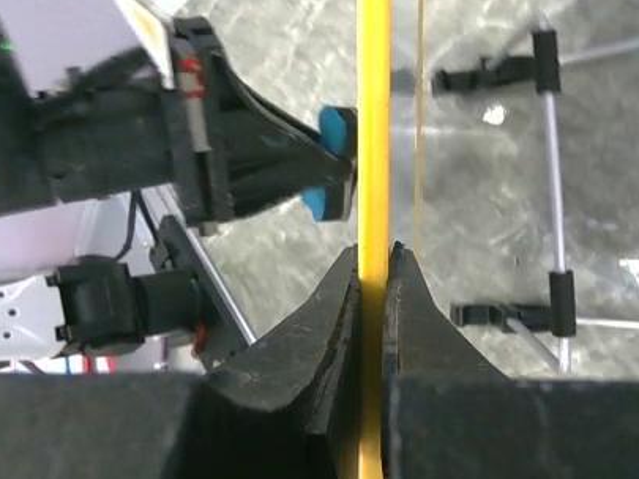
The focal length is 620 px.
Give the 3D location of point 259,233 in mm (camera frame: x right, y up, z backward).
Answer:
(-54, 6, -592)

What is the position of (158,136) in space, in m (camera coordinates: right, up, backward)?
(-0.076, 0.050, -0.304)

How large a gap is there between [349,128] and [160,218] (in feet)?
1.436

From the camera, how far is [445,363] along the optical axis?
0.080 m

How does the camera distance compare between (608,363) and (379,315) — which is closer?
(379,315)

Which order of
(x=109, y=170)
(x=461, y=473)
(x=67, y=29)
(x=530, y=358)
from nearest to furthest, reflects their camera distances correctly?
(x=461, y=473)
(x=109, y=170)
(x=530, y=358)
(x=67, y=29)

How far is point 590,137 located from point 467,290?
0.131 meters

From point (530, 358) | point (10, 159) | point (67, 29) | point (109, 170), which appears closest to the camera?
point (10, 159)

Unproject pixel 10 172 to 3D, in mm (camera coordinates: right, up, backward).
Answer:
(-134, 30, -287)

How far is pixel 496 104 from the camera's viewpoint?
1.235ft

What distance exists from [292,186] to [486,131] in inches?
5.11

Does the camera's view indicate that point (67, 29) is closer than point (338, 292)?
No

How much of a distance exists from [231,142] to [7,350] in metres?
0.320

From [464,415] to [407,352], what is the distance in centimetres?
5.3

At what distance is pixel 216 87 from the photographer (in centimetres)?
30.0

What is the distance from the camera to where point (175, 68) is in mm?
281

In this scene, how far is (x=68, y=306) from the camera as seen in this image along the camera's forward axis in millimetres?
567

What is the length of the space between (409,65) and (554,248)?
0.561ft

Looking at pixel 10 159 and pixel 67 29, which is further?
pixel 67 29

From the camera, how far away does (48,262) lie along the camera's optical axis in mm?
955

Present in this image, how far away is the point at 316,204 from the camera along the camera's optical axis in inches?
15.32

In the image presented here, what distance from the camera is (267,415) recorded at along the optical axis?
0.044 metres

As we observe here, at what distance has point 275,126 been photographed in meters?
0.332
